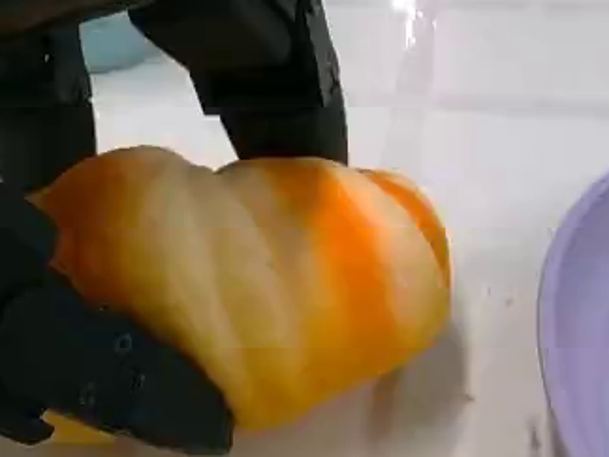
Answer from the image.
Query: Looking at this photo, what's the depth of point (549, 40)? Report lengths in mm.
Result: Around 312 mm.
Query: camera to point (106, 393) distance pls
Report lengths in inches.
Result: 4.0 in.
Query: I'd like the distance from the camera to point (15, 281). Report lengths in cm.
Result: It's roughly 8.8 cm from the lens.
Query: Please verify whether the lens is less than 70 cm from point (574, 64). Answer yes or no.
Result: Yes
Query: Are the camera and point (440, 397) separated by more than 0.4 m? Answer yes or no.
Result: No
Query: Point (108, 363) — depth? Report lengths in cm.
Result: It's about 10.1 cm away.
